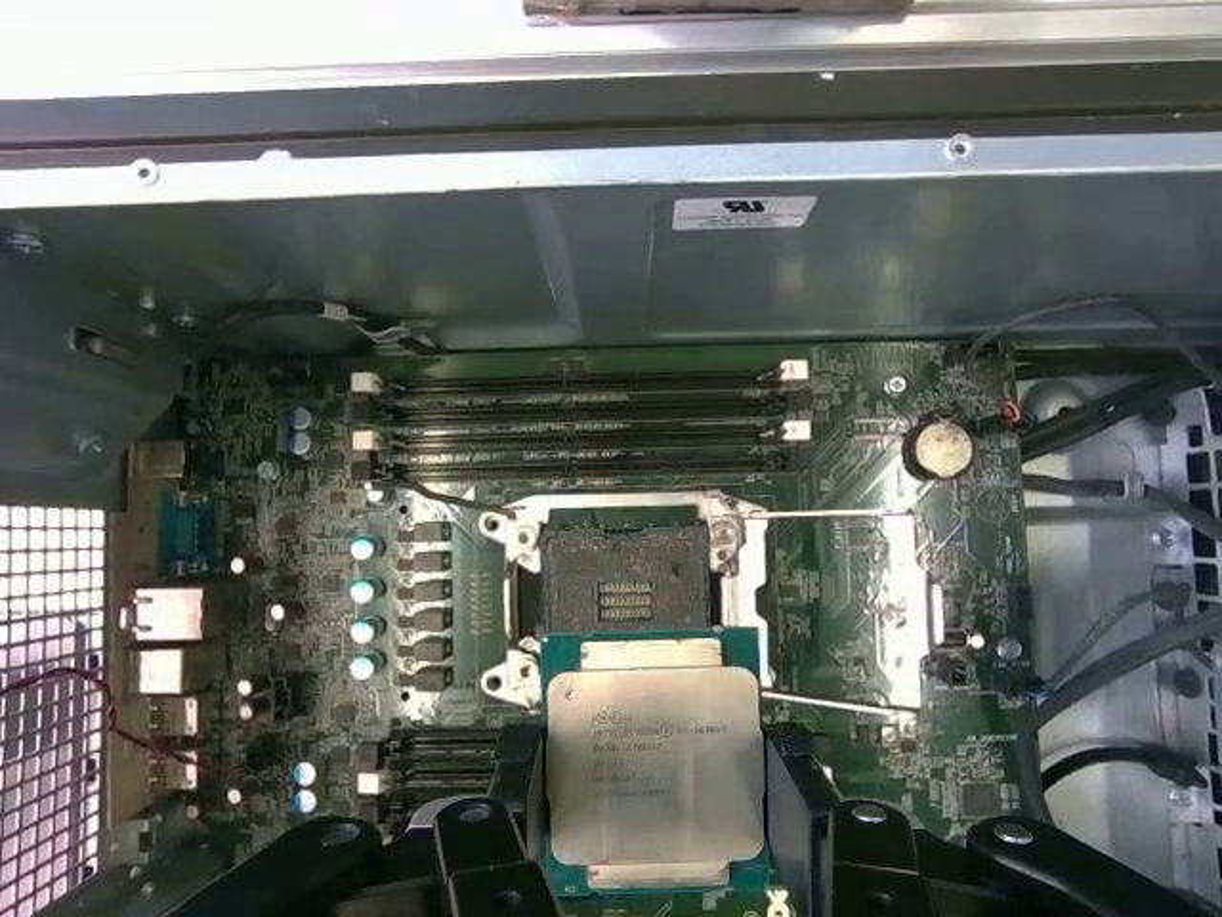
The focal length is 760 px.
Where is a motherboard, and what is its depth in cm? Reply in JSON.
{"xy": [388, 526], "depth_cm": 27.2}
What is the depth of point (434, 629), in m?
0.263
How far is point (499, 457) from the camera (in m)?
0.273
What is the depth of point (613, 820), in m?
0.152
